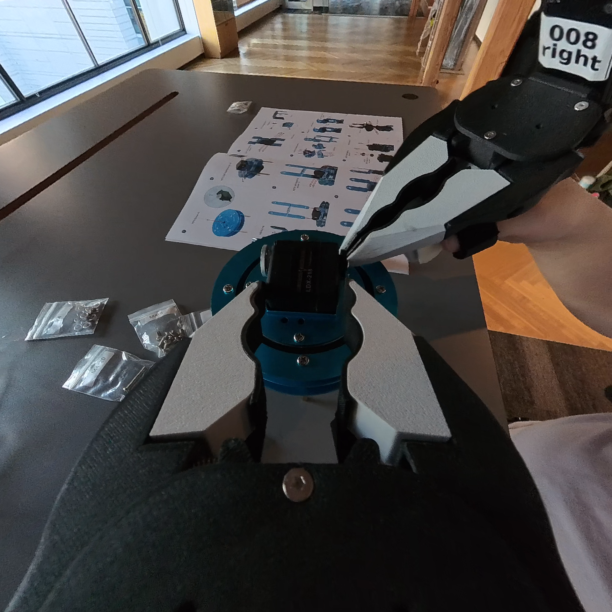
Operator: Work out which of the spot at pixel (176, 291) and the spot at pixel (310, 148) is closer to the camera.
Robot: the spot at pixel (176, 291)
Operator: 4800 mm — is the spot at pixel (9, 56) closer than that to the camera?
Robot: yep
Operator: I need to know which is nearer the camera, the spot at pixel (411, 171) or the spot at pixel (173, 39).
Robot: the spot at pixel (411, 171)
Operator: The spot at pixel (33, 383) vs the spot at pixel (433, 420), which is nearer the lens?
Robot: the spot at pixel (433, 420)
